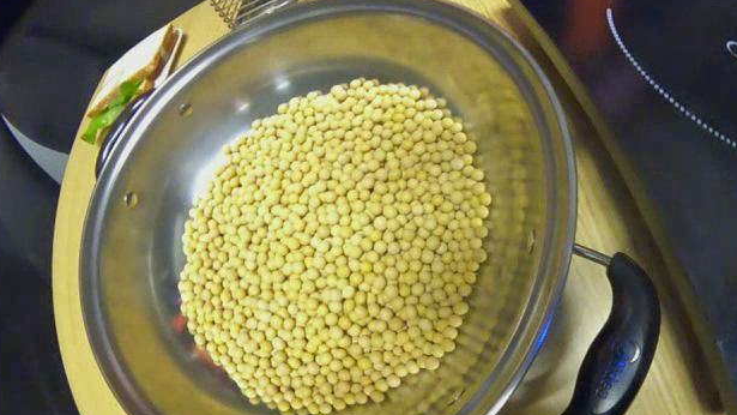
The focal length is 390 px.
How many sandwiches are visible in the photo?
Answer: There is one sandwich visible.
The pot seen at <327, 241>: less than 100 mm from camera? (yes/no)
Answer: No.
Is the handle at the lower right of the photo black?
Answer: Yes, the handle at the lower right is black.
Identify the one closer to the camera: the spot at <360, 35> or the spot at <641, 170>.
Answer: The spot at <641, 170>.
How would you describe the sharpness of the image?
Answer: Somewhat soft, but legible
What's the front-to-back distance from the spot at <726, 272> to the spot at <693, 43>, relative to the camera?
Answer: 47 mm.
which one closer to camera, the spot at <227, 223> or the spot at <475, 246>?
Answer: The spot at <475, 246>.
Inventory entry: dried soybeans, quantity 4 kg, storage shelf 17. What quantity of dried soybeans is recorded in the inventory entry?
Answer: 4 kg
